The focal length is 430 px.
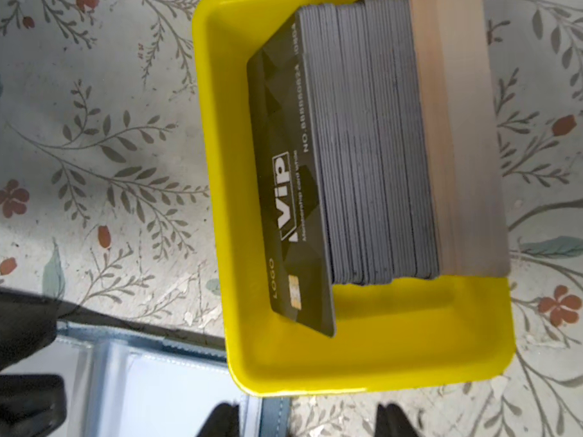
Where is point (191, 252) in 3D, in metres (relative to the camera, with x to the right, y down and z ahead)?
(-0.044, 0.013, 0.196)

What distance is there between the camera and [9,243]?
210mm

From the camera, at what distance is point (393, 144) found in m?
0.134

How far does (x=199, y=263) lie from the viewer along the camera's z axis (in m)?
0.196

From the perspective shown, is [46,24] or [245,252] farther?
[46,24]

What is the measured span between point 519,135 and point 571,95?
25 millimetres

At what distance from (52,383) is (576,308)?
0.185 metres

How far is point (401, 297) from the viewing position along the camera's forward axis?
0.597 feet

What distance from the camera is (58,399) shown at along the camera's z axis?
0.373 ft

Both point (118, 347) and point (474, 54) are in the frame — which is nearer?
point (474, 54)

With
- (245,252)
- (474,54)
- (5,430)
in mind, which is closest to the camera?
(5,430)

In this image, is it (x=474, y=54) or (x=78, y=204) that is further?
(x=78, y=204)

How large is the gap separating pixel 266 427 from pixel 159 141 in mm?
124

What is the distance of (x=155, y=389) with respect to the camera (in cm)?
19.3

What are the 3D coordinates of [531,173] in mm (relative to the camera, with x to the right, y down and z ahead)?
(99, -18, 172)

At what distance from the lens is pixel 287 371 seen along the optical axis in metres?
0.156

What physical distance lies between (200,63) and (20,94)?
0.110 m

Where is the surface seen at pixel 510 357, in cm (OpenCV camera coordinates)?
(7.1, 4.1, 14.0)

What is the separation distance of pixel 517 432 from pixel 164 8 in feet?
0.744

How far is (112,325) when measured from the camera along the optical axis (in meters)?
0.204

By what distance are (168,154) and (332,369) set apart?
111mm

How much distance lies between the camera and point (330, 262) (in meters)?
0.137

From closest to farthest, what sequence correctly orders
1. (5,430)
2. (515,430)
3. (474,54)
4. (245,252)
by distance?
(5,430) < (474,54) < (245,252) < (515,430)
